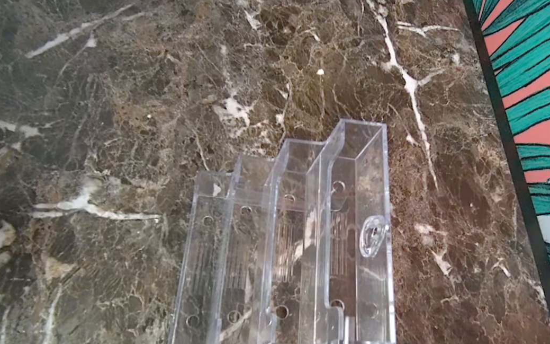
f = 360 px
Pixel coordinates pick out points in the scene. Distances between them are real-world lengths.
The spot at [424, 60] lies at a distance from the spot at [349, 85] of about nine centimetres.
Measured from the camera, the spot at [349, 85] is thirty-two centimetres away.
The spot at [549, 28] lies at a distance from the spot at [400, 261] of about twenty-five centimetres.
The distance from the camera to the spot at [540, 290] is twenty-four centimetres.
